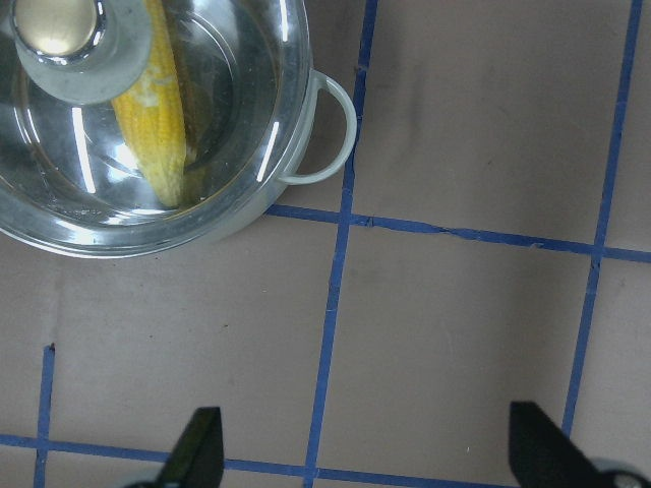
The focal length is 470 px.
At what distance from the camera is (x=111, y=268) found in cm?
41.9

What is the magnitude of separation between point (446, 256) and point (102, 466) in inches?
14.47

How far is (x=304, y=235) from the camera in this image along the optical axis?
0.422 metres

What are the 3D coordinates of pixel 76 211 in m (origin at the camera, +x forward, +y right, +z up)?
(0.308, -0.163, 0.021)

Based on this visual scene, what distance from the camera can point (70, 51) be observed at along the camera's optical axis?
21.0 cm

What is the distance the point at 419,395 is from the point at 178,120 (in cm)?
31.5

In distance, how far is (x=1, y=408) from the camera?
1.388ft

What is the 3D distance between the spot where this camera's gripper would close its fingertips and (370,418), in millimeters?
298

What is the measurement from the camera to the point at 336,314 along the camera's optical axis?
429mm

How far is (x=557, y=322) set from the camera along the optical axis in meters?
0.439

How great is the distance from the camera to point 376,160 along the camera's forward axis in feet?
1.378

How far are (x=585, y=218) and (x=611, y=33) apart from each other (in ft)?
0.545

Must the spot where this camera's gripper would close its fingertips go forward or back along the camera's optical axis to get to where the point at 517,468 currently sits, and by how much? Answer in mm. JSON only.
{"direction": "back", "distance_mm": 20}

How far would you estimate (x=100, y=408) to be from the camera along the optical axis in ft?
1.401

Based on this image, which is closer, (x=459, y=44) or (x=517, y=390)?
(x=459, y=44)

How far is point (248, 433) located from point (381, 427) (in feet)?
0.404

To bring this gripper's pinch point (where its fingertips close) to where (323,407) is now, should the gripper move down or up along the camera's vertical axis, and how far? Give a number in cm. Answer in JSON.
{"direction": "down", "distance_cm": 9.3}

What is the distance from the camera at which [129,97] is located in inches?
12.06

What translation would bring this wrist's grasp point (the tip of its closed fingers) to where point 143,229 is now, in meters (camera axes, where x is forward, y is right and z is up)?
(0.125, -0.122, 0.067)

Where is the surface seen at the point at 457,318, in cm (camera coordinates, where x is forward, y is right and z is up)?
(43.4, 11.9, -6.9)

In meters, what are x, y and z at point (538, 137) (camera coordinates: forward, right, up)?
(0.424, 0.189, 0.095)

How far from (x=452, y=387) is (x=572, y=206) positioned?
199 millimetres

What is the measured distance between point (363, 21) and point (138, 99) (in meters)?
0.209

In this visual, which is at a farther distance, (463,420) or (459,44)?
(463,420)
